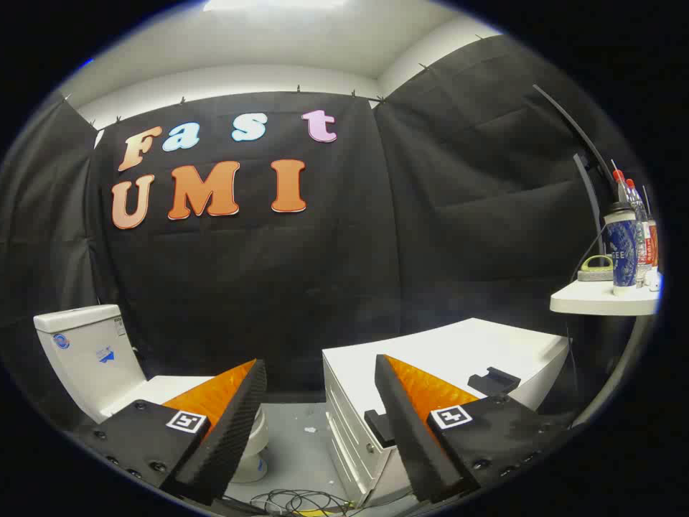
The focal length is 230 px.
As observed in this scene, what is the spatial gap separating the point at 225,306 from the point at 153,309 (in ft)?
1.633

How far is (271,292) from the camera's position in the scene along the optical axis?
1.174 m

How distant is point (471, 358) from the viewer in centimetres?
40.9

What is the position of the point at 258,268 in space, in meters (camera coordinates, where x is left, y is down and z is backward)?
(0.451, 0.058, -1.153)

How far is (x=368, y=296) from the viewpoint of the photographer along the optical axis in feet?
4.237

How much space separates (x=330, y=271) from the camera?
1248mm

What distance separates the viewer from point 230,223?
1100 mm

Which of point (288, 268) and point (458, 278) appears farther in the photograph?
point (288, 268)

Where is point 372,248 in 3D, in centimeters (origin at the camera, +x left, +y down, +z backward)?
(-15.9, -6.2, -128.6)

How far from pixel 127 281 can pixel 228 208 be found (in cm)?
86.8

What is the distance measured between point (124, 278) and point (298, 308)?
3.777ft

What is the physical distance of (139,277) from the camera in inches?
37.69

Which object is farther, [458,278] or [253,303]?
[253,303]

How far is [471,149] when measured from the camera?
2.764 ft

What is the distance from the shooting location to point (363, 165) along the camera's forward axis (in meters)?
1.273

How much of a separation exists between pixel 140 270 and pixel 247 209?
0.795 meters

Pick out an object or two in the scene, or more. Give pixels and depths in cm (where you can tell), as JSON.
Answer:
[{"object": "toilet", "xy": [102, 359]}, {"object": "white cabinet", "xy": [451, 359], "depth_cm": 42.7}]
